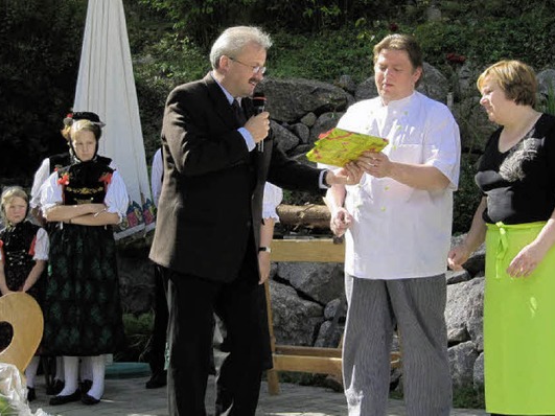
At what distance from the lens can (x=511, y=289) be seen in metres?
4.59

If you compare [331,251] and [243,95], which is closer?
[243,95]

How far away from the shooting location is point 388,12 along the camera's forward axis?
12314 mm

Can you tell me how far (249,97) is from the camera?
485 cm

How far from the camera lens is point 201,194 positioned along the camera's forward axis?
15.0ft

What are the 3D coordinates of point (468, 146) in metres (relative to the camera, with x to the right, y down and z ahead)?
(1.67, -0.53, 9.43)

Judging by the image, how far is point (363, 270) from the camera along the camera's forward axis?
4.75m

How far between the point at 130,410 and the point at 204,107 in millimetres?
2534

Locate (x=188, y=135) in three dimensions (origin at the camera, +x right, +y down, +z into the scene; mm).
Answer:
(-367, -300, 4451)

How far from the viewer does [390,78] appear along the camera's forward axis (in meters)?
4.77

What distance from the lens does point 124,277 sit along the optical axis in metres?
8.96

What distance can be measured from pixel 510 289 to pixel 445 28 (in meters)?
6.98

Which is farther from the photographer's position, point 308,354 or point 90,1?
point 90,1

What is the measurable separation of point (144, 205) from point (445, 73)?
3.64 metres

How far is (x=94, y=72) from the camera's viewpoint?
8421mm

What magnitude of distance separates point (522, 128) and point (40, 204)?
361cm

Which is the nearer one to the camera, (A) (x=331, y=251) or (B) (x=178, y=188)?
(B) (x=178, y=188)

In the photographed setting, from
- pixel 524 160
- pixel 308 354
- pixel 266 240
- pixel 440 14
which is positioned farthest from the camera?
pixel 440 14

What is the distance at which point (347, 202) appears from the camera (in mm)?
4928

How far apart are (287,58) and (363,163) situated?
707 cm

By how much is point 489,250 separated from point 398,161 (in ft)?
1.81

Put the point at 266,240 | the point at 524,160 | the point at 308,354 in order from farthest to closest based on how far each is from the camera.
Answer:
the point at 308,354 > the point at 266,240 > the point at 524,160

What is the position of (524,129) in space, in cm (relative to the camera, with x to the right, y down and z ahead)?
(107, -34, 469)
